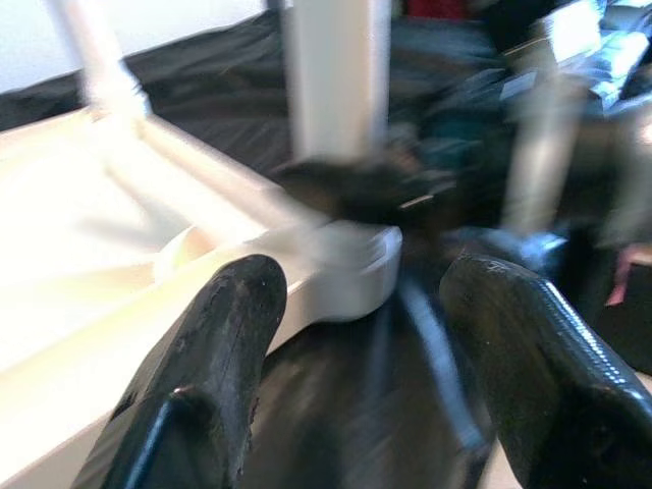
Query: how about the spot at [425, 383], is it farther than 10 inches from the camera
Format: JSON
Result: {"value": false}
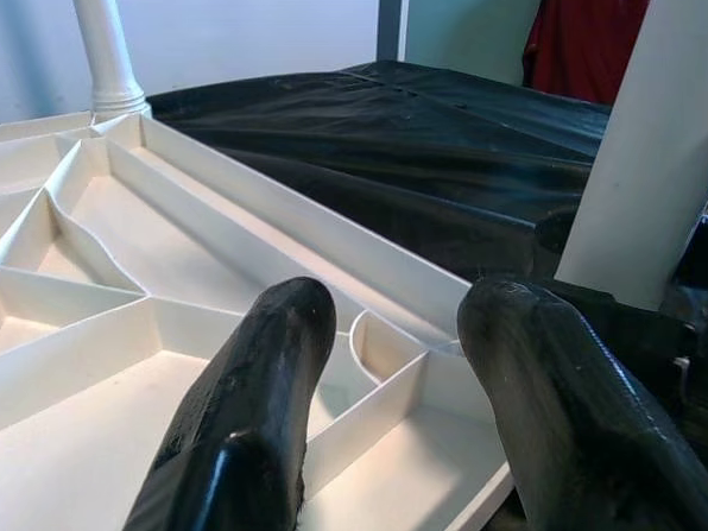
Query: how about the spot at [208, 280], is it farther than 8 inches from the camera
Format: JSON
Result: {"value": true}
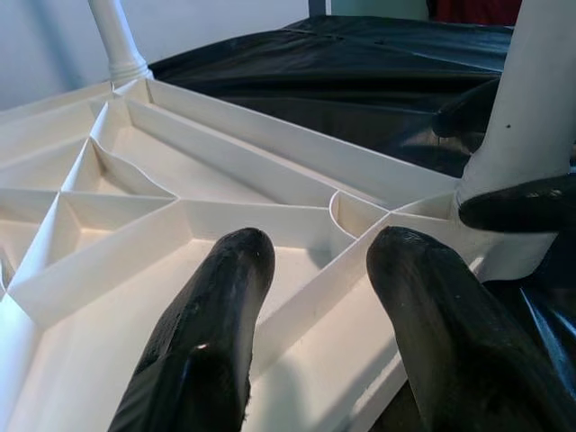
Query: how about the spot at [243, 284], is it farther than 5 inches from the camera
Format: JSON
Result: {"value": false}
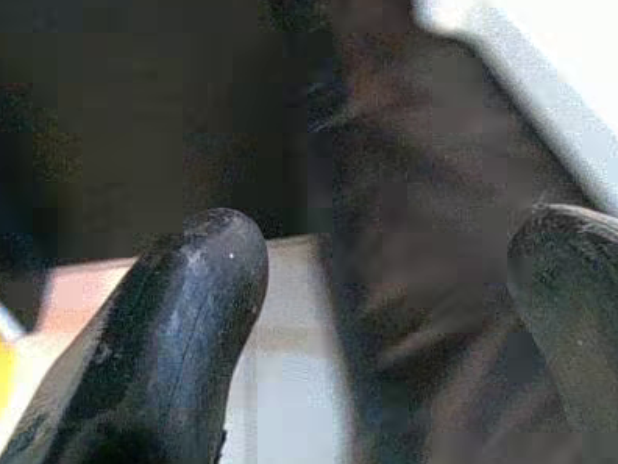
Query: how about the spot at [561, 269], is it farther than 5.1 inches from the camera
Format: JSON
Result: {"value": false}
